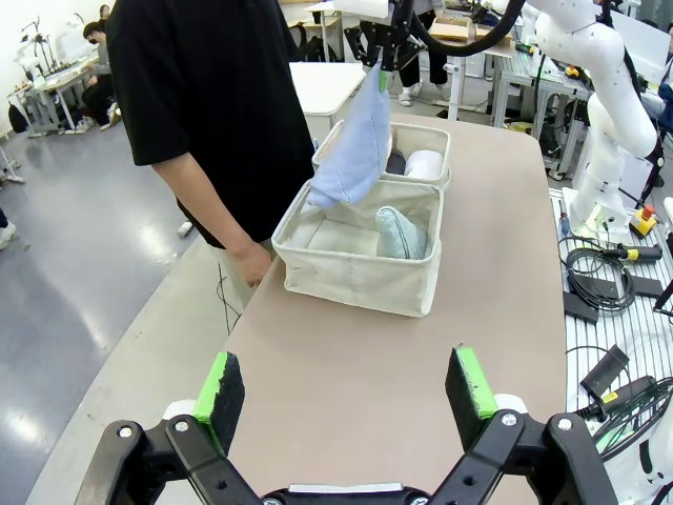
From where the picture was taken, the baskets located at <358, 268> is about 24 in away.
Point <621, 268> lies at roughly 34 in from the camera.
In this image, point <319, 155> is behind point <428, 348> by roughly 8 in.
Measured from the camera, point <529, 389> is 21 in away.
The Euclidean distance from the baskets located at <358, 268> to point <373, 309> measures 4 in.
